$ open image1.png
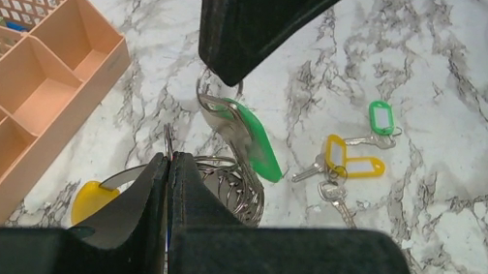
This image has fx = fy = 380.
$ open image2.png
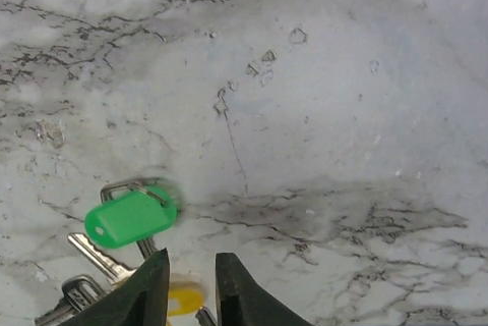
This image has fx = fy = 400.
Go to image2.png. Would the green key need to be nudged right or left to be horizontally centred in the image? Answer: right
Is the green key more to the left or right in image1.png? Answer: right
